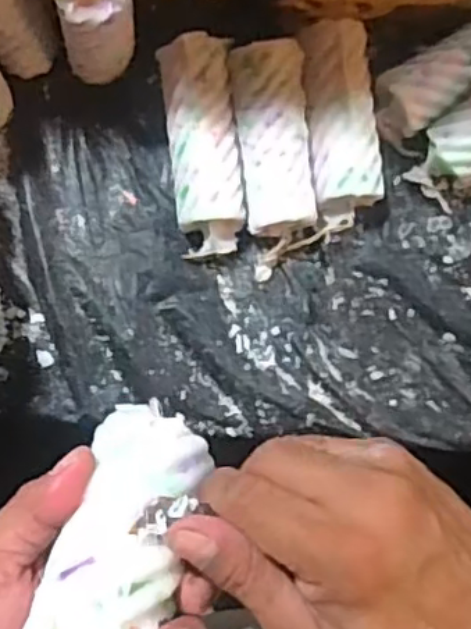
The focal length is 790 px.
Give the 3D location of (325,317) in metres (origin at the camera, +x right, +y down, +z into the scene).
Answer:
(0.068, 0.003, 0.630)

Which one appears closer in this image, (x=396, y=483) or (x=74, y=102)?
(x=396, y=483)

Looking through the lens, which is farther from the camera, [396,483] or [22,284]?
[22,284]

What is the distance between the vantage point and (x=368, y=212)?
648 millimetres

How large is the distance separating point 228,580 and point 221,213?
13.67 inches

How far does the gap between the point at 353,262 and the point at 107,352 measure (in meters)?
0.206

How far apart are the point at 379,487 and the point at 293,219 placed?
35.1 centimetres

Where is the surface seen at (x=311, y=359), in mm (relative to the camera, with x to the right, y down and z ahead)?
(57, 35, 620)

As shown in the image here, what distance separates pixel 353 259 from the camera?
63.9cm

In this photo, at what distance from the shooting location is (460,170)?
0.620 metres

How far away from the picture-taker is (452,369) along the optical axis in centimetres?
64.1

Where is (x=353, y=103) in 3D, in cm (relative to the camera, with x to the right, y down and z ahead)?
(8.6, -15.8, 61.1)

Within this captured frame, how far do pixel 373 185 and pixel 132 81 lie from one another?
0.704 ft

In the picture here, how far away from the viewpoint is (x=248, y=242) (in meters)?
0.636

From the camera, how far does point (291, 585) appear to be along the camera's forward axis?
296mm

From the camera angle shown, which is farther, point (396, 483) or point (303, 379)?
point (303, 379)

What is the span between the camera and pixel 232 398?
2.030ft

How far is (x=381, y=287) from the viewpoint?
64.0cm

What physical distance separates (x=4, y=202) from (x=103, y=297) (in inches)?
4.52

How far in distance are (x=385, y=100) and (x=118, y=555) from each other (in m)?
0.453

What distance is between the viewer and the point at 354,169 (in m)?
0.607
